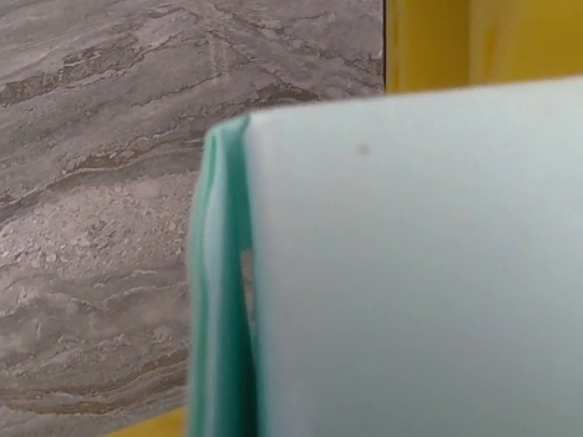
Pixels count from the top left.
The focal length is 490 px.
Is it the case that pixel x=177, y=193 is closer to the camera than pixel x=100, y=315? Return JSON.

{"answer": false}

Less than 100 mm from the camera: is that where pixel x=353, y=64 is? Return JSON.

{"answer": false}

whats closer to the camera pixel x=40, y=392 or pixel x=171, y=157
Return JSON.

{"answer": "pixel x=40, y=392"}

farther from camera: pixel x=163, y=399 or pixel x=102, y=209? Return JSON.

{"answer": "pixel x=102, y=209"}

